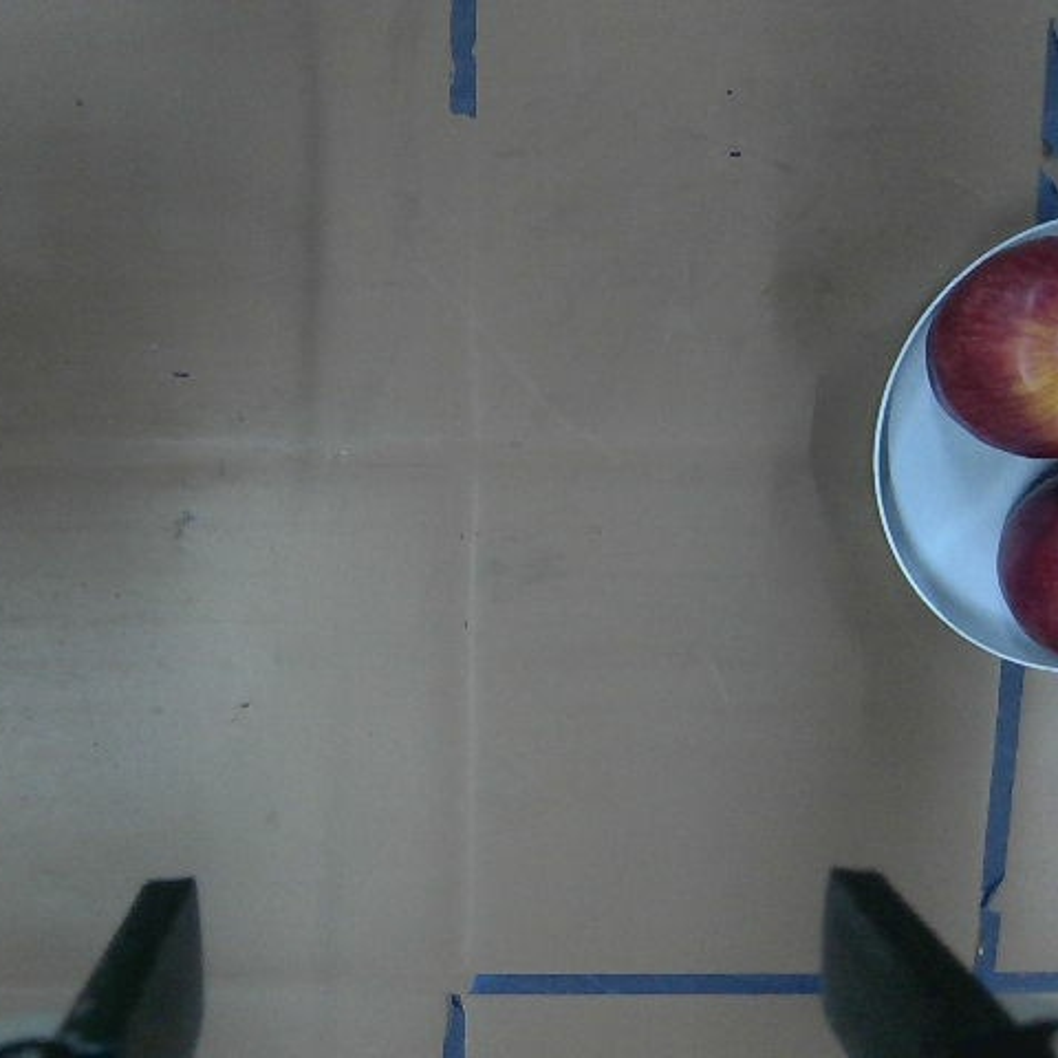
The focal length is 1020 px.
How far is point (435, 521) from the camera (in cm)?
42.7
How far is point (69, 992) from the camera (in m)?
0.458
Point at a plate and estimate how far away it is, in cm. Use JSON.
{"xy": [946, 490], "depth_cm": 41.5}
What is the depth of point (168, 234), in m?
0.411
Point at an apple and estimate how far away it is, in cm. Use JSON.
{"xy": [1030, 331], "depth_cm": 34.5}
